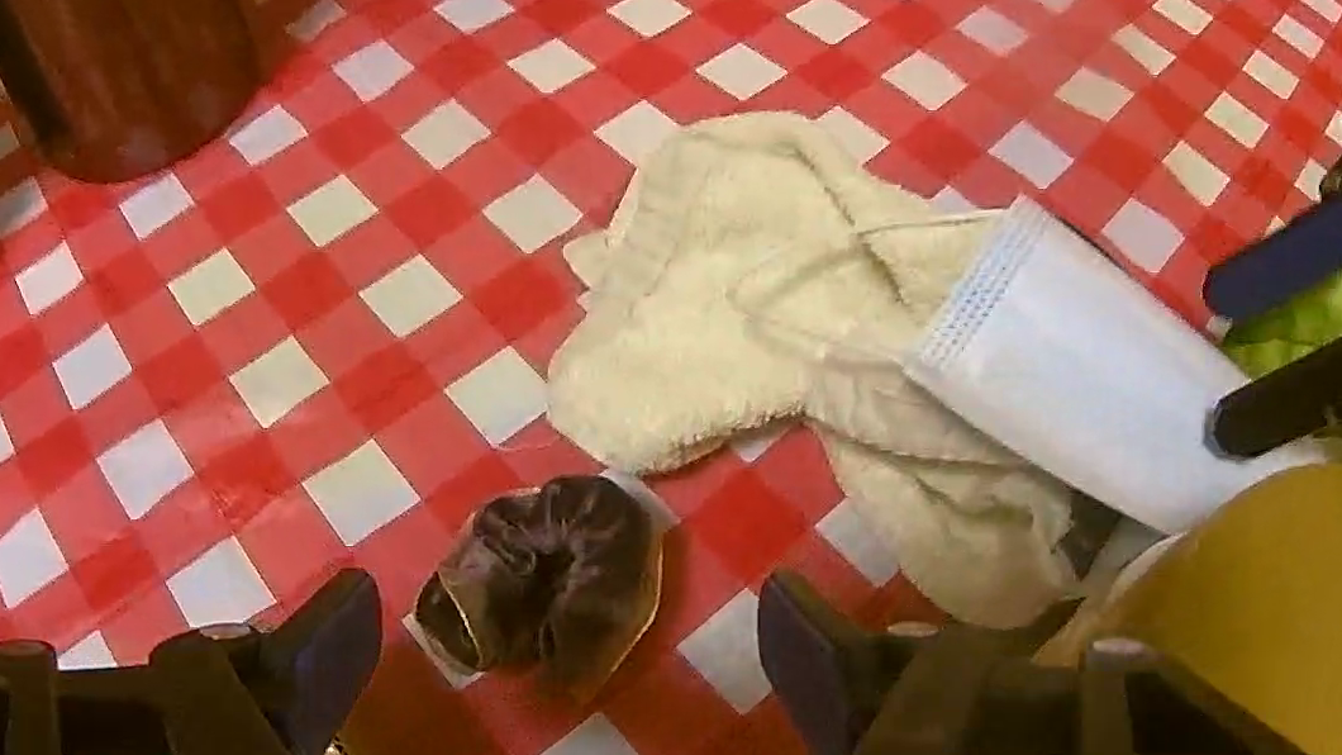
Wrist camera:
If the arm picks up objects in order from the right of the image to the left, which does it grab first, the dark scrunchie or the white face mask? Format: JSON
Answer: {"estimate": "the white face mask"}
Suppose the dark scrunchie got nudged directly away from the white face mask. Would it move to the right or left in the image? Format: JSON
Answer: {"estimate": "left"}
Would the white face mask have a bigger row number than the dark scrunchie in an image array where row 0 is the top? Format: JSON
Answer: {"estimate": "no"}
